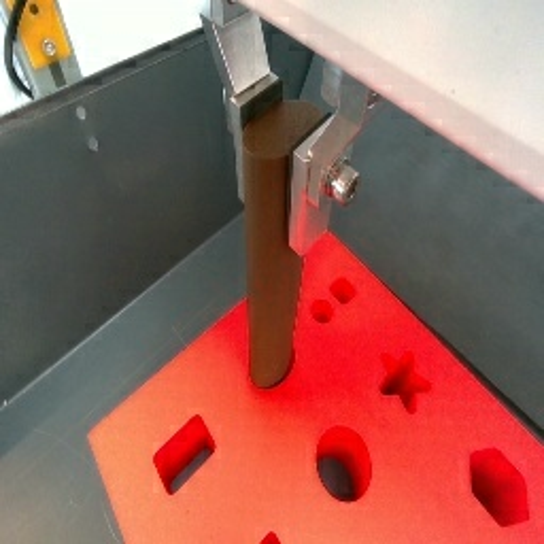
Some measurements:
Given point (81, 326) and point (498, 455), the farther one from the lens is point (81, 326).
The 3D distance between point (360, 479) and point (426, 383) comes to 70 mm.
From where the picture was taken, point (426, 383) is about 238 mm away.
In this image, the depth of point (389, 389) is roughly 258 mm.
